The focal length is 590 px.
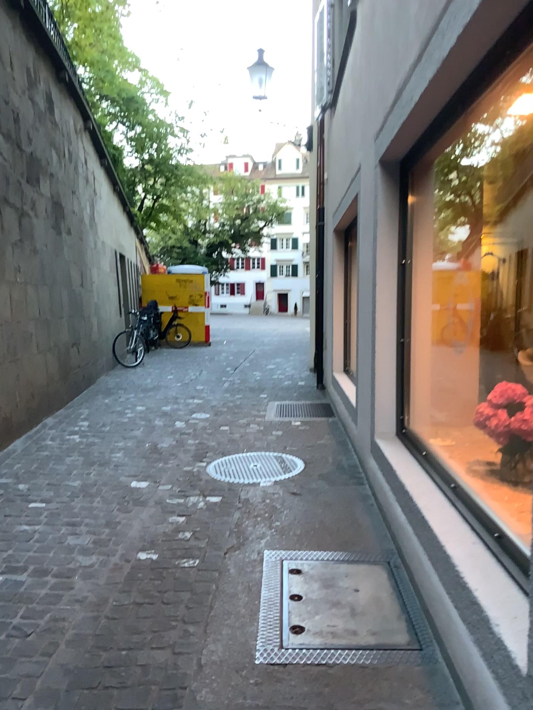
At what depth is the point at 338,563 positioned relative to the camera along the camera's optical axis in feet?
9.00

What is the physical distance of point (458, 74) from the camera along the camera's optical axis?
7.29ft

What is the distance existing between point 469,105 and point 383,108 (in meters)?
0.91

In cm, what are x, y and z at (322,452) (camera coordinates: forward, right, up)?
(473, 45, -84)

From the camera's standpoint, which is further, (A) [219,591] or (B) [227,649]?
(A) [219,591]

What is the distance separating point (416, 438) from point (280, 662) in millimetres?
1846

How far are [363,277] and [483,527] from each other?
2.35 m

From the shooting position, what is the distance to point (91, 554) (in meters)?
2.89

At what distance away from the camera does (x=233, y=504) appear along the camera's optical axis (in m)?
3.56

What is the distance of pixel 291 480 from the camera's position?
159 inches

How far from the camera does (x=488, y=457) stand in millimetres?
3922

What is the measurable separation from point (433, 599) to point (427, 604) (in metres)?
0.07

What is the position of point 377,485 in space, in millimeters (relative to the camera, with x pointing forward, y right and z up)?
(3510, 668, -823)

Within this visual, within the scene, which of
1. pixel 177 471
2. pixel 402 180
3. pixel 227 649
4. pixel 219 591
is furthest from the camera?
pixel 177 471

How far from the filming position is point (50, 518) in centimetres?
332

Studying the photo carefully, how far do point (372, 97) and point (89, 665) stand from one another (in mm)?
3386

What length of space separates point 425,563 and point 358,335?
2.28 meters

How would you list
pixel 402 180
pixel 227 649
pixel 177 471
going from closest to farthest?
pixel 227 649
pixel 402 180
pixel 177 471

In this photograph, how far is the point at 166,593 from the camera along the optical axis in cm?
251

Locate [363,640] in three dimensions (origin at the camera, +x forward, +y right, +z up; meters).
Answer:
(2.12, 0.35, -1.06)

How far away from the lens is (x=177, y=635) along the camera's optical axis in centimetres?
219

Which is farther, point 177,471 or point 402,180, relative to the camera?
point 177,471
